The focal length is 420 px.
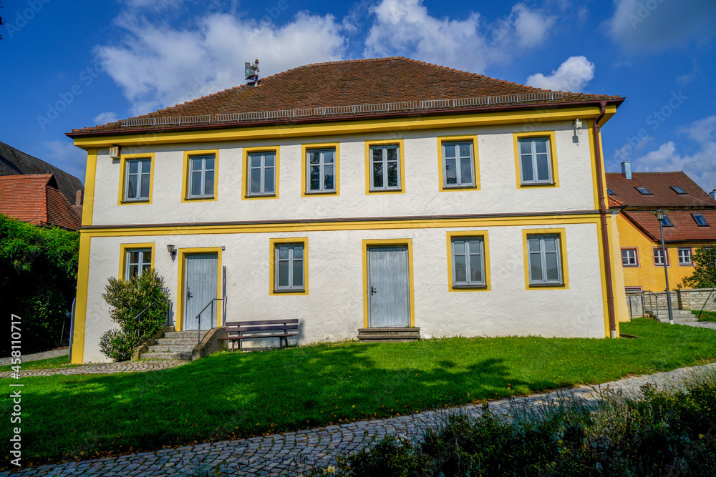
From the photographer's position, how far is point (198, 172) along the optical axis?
13.0 meters

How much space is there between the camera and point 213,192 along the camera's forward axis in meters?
12.9

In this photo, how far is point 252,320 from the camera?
1205 centimetres

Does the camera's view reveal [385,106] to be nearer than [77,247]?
Yes

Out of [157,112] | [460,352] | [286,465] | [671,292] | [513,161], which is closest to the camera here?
[286,465]

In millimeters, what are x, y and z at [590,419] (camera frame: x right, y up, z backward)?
(1998, -1557, -3582)

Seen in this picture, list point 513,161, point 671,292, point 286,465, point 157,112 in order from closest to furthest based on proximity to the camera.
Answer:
point 286,465, point 513,161, point 157,112, point 671,292

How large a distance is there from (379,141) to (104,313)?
9567 millimetres

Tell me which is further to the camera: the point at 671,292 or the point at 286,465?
the point at 671,292

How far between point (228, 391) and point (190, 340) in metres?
5.35

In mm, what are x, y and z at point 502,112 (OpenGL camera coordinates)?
(4115, 3594, -11883)

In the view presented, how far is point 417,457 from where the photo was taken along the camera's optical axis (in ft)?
9.94

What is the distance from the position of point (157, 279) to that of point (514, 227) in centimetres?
1041

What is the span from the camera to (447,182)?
12.2 m

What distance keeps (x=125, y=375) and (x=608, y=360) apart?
9.79m

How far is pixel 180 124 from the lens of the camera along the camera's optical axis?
1284 cm

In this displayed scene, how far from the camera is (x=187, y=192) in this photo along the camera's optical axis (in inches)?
507

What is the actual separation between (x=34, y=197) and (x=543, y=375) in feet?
83.1

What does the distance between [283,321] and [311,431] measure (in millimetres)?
6702

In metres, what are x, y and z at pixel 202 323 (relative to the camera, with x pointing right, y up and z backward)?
(-4.56, -2.51, -12.25)

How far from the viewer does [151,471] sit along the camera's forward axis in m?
4.13

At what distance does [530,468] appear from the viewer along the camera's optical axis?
2.85 metres
